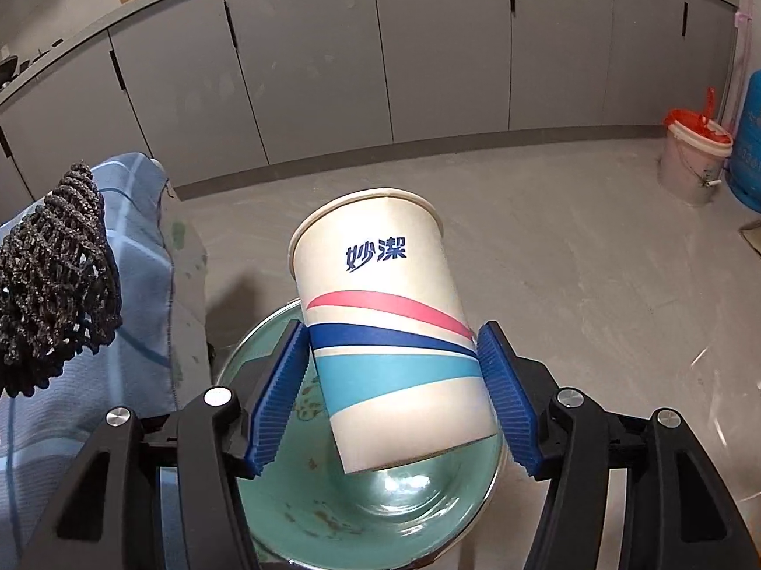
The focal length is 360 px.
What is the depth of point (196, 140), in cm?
105.3
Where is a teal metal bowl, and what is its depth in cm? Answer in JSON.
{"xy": [332, 523], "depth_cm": 23.3}
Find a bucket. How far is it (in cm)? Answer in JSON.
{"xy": [692, 157], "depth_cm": 80.6}
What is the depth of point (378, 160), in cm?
120.8
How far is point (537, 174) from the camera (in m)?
1.089
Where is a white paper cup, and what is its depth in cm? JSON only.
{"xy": [394, 349], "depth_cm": 10.0}
